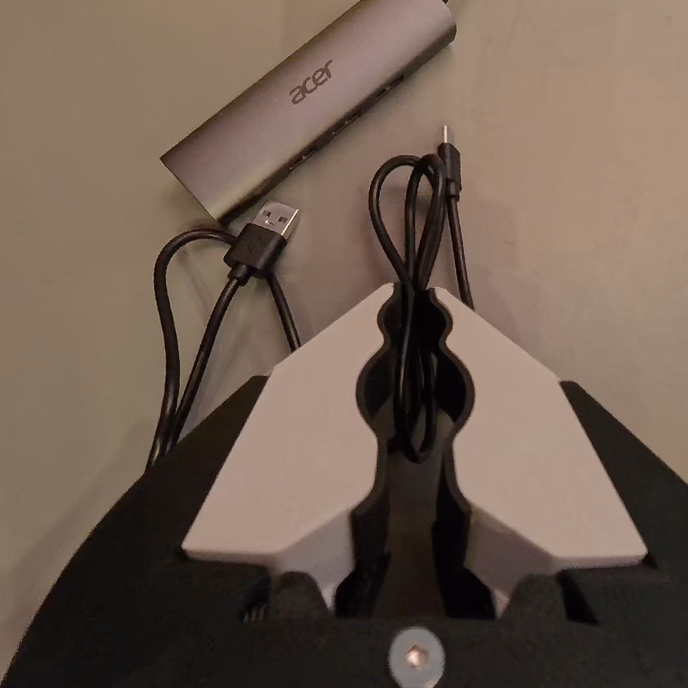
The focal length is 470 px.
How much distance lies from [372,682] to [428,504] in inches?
3.92

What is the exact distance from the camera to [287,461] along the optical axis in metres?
0.080

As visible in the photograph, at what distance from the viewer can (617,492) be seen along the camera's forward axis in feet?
0.220

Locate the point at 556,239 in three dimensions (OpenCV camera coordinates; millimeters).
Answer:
(74, -36, 151)

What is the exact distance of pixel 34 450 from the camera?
0.556ft

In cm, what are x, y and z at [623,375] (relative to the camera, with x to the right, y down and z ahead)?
(9.1, 1.0, 14.0)

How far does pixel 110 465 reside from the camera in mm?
164

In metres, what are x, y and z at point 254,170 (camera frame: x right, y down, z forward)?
(-0.028, -0.058, 0.162)

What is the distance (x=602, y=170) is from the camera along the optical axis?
0.152m

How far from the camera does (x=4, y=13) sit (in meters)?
0.205

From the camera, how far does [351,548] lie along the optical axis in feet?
0.238

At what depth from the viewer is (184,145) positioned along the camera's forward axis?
0.164m

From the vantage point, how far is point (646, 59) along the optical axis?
0.513ft
